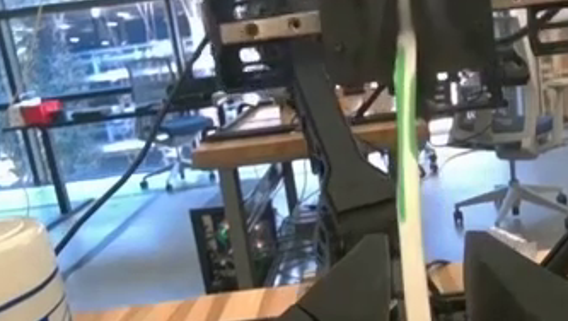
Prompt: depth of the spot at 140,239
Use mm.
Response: Approximately 3637 mm.

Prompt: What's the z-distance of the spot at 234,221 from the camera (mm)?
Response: It's 1879 mm away.

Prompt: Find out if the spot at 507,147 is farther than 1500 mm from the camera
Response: yep

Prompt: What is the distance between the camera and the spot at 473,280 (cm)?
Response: Close to 9.1 cm.

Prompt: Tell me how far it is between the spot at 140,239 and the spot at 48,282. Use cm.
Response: approx 337.4 cm

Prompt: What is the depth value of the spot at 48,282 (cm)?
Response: Maybe 36.8 cm.

